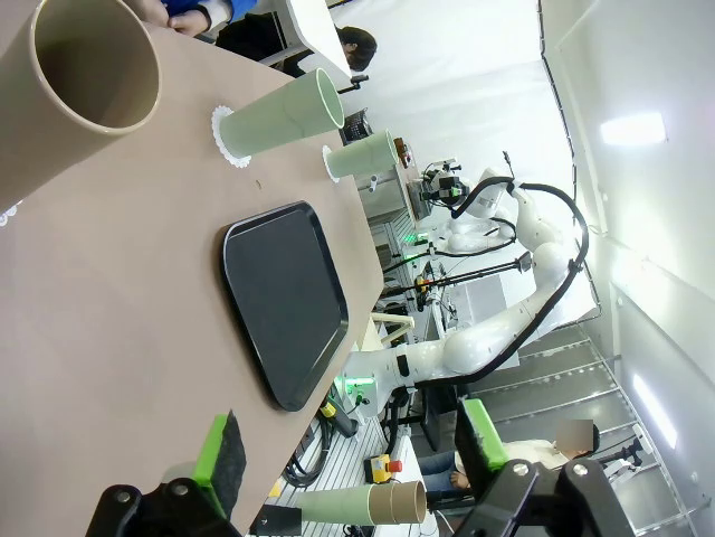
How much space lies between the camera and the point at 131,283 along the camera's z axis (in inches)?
12.84

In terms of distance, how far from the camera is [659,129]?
2066 millimetres

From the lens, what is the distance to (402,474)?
1177 mm

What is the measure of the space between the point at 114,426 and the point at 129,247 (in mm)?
160

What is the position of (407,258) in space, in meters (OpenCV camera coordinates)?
(0.319, -0.088, 2.469)

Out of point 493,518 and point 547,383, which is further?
point 547,383

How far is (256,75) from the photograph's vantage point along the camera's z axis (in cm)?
66.6

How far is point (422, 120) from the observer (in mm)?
2915

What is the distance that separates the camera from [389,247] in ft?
8.223

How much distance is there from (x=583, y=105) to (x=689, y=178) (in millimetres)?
1591

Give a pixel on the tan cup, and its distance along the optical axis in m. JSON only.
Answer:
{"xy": [96, 78], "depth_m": 0.184}

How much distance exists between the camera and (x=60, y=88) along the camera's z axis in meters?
0.181

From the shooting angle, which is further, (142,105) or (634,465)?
(634,465)

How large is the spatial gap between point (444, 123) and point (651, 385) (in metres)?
3.018

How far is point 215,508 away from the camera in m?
0.082

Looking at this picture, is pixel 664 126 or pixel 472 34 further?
pixel 472 34

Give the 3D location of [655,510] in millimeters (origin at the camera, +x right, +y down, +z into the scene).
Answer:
(2534, 2002, 2288)

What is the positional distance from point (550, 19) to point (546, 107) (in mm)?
1196
